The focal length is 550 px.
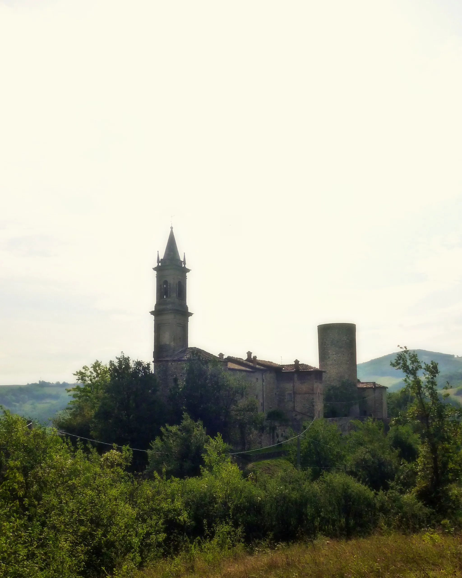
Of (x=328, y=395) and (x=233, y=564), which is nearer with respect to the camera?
(x=233, y=564)

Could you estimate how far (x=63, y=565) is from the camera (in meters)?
17.3

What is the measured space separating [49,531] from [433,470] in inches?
697

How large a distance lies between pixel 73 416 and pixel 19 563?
30.0 metres

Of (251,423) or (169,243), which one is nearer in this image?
(251,423)

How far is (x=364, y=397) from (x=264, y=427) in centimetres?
1828

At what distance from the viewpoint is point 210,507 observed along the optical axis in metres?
25.3

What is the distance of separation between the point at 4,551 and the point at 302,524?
1304cm

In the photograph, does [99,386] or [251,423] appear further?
[99,386]

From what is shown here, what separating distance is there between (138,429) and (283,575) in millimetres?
22957

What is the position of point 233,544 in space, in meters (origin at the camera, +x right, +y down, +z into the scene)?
(0.11, 10.94, 23.39)

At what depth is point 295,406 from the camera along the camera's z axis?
5031 cm

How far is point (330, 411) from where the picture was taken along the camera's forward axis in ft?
184

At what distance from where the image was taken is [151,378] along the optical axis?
41781 millimetres

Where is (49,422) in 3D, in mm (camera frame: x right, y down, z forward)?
(-22034, 16207, 66375)

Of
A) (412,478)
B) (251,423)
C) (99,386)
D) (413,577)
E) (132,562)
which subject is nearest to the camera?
(413,577)

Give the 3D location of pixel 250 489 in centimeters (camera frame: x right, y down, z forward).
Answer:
(95, 963, 2631)

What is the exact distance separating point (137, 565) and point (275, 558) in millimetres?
5011

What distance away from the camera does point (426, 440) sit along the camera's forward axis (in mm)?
26562

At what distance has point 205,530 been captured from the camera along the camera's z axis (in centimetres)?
2408

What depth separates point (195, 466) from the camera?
33375 millimetres

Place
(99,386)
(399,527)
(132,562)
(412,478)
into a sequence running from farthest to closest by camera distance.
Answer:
(99,386)
(412,478)
(399,527)
(132,562)

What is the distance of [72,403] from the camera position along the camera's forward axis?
177 ft
